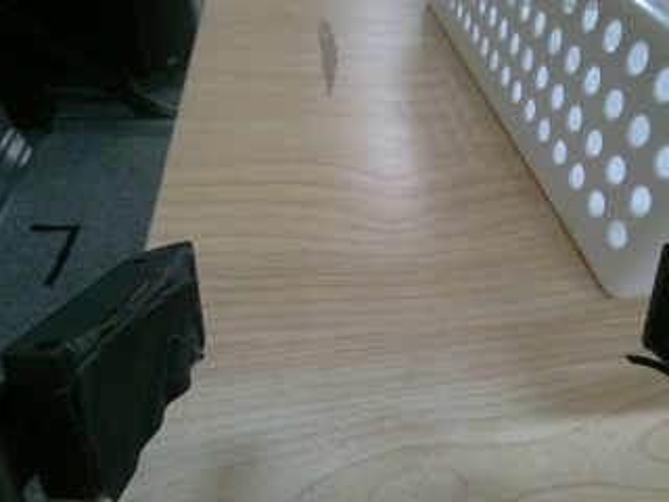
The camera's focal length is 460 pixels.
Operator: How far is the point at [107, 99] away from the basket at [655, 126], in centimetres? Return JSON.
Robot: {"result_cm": 143.0}
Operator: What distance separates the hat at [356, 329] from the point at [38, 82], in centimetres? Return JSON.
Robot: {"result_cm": null}
